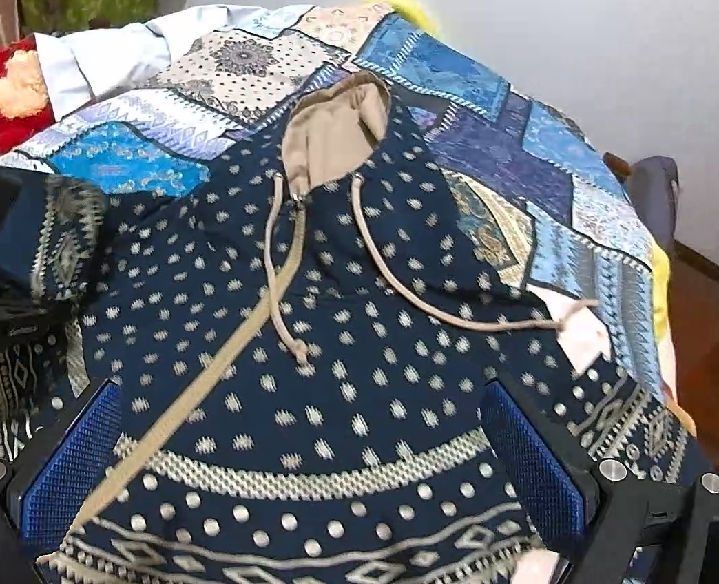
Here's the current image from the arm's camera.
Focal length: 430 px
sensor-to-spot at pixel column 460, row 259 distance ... 0.331 m.
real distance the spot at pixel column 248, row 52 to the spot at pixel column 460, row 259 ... 0.499 m.
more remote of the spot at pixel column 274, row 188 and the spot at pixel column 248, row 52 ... The spot at pixel column 248, row 52.
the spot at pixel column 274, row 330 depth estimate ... 0.308 m.
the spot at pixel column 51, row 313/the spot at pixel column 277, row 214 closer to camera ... The spot at pixel column 51, row 313.
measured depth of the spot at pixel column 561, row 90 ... 1.277 m.
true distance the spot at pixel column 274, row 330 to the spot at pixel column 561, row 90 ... 1.461 m.
